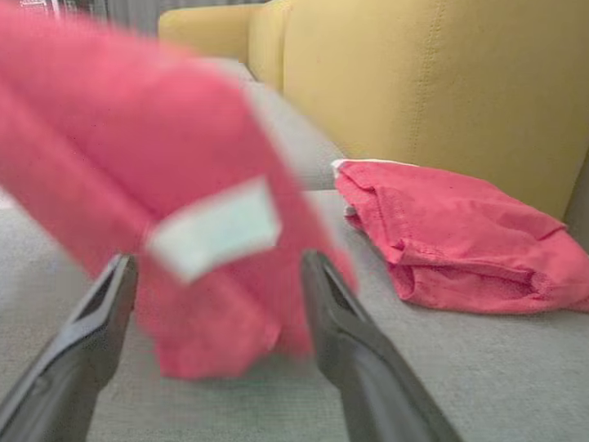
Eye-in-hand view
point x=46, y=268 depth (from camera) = 29.4 centimetres
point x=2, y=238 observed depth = 33.6 centimetres
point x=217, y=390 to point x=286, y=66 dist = 150.3 centimetres
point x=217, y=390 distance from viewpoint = 21.4 centimetres
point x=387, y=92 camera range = 67.7 centimetres
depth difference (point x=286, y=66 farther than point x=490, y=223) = 121.6 centimetres
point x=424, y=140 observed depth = 64.4 centimetres
